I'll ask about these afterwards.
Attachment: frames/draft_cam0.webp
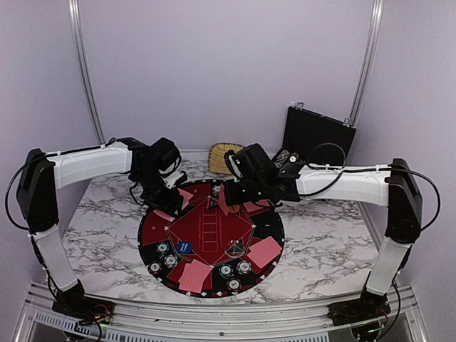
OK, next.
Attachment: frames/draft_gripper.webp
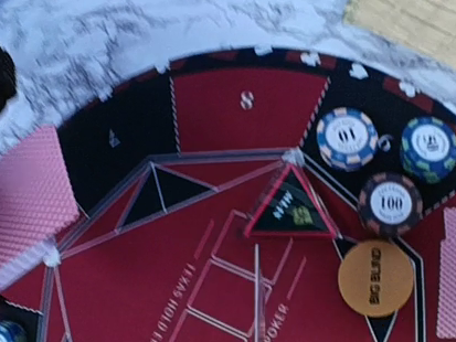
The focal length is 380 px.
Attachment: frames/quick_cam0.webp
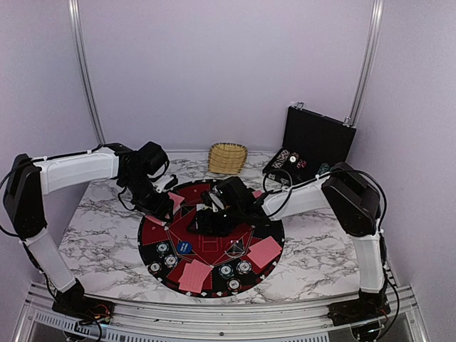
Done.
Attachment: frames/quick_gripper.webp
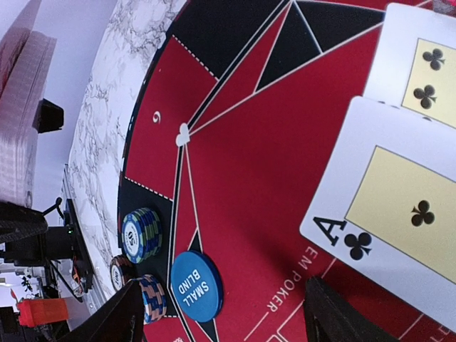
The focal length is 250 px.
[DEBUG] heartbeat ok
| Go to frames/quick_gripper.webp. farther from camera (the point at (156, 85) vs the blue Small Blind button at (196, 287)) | The point at (156, 85). |
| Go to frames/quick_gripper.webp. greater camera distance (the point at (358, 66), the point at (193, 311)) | The point at (193, 311). |
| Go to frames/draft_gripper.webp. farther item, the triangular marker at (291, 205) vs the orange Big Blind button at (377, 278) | The triangular marker. |
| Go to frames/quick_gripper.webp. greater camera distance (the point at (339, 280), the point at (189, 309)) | The point at (189, 309). |
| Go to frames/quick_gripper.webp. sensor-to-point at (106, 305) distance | 0.070 meters. |
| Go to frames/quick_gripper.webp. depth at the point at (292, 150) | 0.108 meters. |
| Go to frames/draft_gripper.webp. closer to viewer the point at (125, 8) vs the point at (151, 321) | The point at (151, 321). |
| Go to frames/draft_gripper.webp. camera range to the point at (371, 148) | 0.233 meters. |
